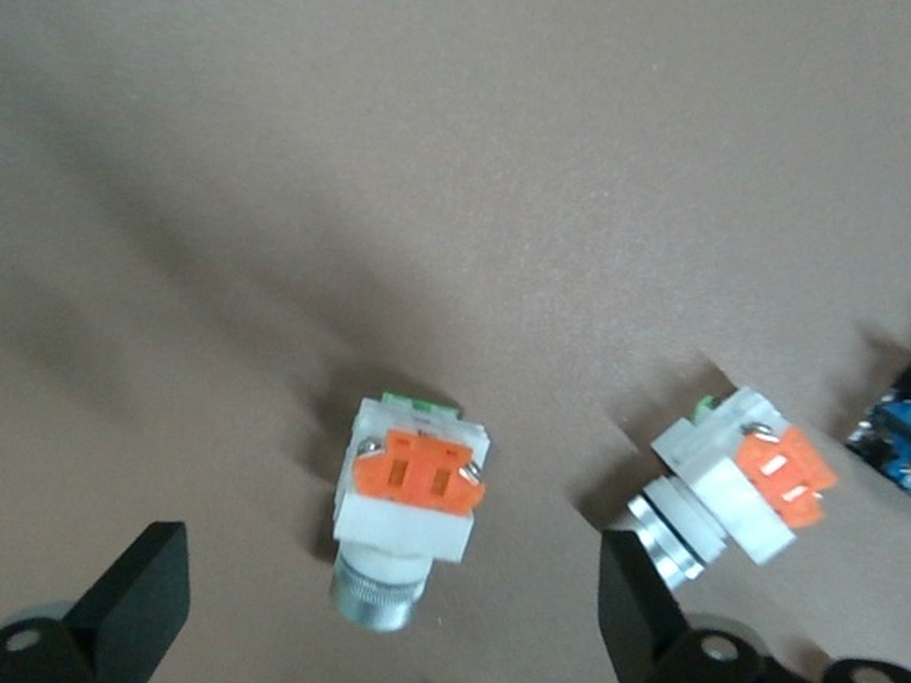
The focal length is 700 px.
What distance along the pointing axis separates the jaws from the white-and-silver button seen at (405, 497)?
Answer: about 0.9 inches
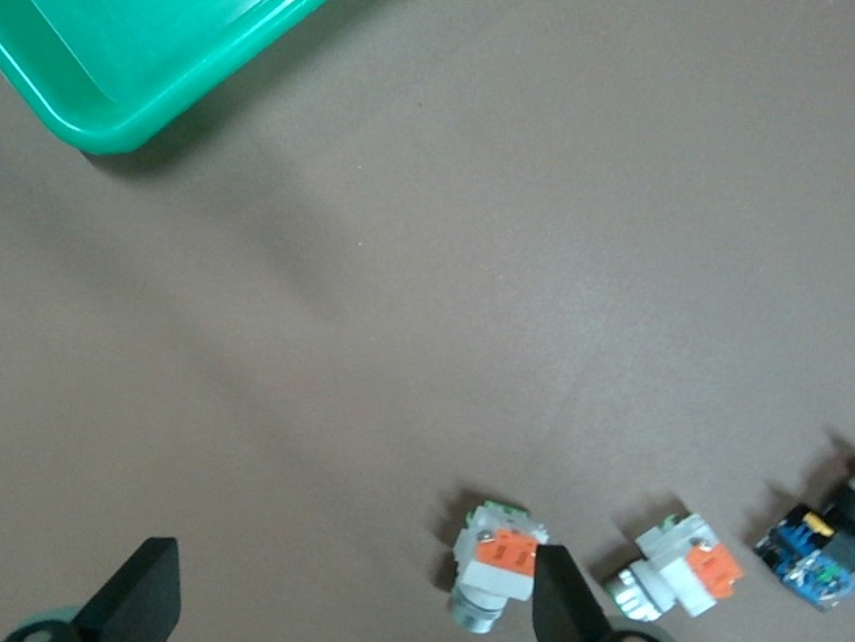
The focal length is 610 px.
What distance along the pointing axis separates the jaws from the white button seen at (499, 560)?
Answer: about 5.0 inches
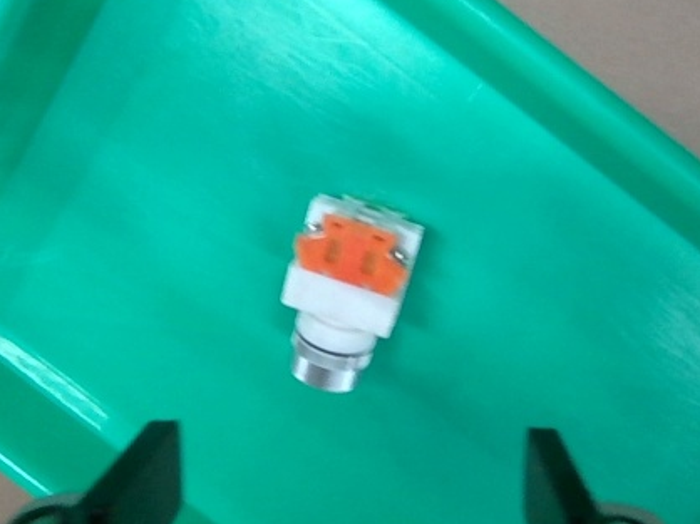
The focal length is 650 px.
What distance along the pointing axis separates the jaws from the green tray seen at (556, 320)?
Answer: about 2.7 inches
